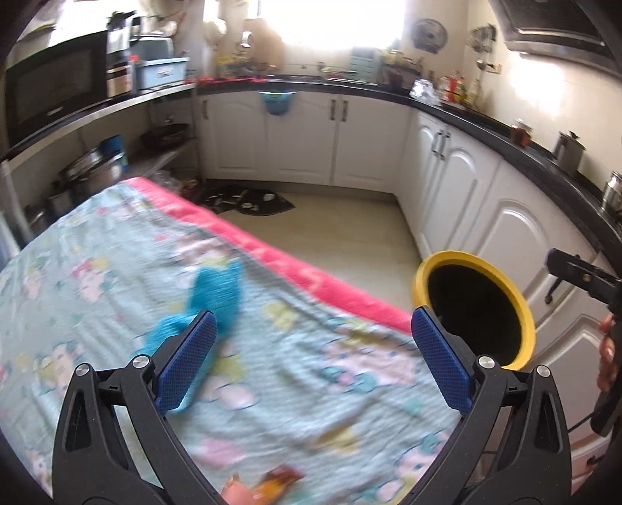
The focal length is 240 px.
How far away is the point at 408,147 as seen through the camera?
4.024 ft

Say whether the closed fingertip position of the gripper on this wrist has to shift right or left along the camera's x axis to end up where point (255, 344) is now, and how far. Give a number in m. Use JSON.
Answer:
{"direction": "left", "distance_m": 0.054}

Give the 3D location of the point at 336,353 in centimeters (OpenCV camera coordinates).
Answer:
(2.5, 10.4, 21.9)

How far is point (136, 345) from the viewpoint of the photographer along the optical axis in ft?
0.626

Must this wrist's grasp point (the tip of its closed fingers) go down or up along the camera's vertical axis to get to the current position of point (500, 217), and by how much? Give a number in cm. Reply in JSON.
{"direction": "up", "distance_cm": 11.6}

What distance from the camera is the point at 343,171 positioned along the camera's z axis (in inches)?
56.21

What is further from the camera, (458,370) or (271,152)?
(271,152)

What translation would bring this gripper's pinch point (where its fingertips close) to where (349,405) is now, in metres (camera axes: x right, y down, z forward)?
(0.035, 0.107, 0.048)

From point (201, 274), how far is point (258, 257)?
99 mm

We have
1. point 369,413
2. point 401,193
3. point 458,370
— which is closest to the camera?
point 458,370

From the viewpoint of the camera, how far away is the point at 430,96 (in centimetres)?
105.9

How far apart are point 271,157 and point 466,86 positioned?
1.442m

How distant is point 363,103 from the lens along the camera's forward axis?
1129 millimetres

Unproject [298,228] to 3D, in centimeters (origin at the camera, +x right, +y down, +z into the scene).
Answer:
(-6.6, -10.5, 130.5)

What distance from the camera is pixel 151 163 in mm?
948

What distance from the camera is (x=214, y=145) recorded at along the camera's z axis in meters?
1.339

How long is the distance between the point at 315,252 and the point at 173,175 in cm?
100.0

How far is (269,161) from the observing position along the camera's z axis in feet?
4.614

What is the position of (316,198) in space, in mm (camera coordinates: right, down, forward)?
(40, -320, 1553)

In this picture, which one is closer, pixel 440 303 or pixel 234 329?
pixel 234 329

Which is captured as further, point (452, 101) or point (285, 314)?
point (452, 101)

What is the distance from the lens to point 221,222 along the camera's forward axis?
371mm

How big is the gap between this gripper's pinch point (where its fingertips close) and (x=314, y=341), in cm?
11.4

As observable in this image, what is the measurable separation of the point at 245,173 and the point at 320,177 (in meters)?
0.482

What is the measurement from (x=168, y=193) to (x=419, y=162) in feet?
3.689

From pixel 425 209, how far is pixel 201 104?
4.550 ft

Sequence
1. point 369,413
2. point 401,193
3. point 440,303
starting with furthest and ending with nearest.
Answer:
point 401,193, point 440,303, point 369,413
